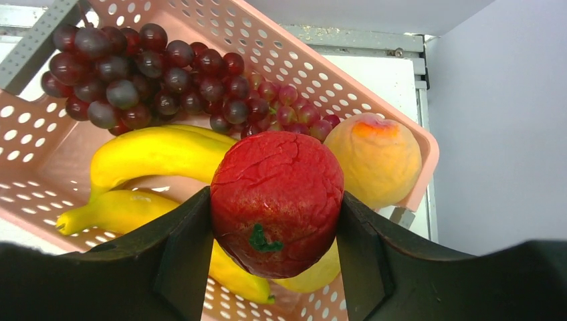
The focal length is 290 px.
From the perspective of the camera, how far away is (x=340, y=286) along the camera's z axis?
241mm

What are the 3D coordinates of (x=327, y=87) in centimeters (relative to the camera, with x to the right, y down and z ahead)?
(4.0, -6.2, 25.2)

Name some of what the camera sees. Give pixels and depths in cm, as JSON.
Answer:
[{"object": "apple", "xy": [277, 174], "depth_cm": 11.6}]

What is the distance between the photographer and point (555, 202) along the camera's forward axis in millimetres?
254

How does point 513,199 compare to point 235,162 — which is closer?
point 235,162

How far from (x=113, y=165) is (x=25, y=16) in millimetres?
194

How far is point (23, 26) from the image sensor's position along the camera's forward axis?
268 mm

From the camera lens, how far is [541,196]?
0.868ft

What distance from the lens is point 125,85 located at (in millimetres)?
195

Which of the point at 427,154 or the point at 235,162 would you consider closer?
the point at 235,162

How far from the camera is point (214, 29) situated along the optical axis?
0.264 meters

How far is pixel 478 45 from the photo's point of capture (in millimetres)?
318

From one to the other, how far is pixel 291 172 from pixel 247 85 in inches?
5.86

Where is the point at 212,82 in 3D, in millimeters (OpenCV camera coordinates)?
(-55, -61, 229)

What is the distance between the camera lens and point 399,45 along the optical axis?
36.0 cm

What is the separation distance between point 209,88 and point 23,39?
0.388 feet

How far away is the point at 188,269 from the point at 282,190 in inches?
1.71

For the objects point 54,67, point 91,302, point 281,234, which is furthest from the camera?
point 54,67
